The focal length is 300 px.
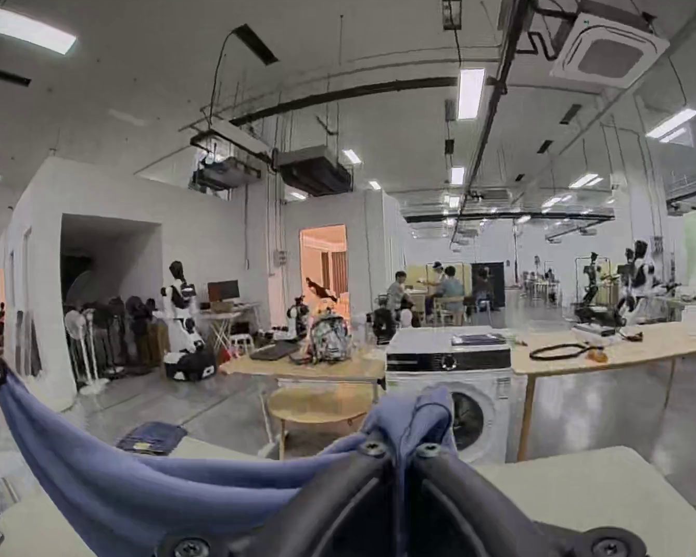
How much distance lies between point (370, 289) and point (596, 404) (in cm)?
495.9

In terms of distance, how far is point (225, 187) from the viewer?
623.8cm

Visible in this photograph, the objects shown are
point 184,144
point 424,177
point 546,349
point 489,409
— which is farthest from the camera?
point 424,177

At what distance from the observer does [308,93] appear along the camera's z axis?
5494 millimetres

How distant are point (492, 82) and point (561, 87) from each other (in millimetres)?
3475

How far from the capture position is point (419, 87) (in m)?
3.361

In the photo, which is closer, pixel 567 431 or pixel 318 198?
pixel 567 431

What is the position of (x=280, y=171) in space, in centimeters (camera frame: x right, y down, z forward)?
(-134.9, -205.7, 546.9)

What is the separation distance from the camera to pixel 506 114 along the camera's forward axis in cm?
613.0

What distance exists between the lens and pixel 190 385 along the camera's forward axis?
3.345 metres

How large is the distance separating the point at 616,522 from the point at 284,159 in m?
6.004

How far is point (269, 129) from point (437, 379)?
6333 millimetres

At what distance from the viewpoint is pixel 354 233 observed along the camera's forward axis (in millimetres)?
6504

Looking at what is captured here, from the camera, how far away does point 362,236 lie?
6463mm

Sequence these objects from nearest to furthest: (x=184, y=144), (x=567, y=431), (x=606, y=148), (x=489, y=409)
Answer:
(x=489, y=409), (x=567, y=431), (x=606, y=148), (x=184, y=144)

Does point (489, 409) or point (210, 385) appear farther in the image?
point (210, 385)

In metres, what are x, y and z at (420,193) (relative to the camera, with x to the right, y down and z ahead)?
(2.203, -2.708, 8.887)

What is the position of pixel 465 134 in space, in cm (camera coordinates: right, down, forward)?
(320.5, -422.4, 743.4)

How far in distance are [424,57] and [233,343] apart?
5862 mm

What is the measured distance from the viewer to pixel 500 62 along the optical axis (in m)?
2.838

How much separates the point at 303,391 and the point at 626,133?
7.597 m

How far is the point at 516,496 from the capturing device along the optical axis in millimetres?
573

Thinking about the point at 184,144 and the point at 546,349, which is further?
the point at 184,144
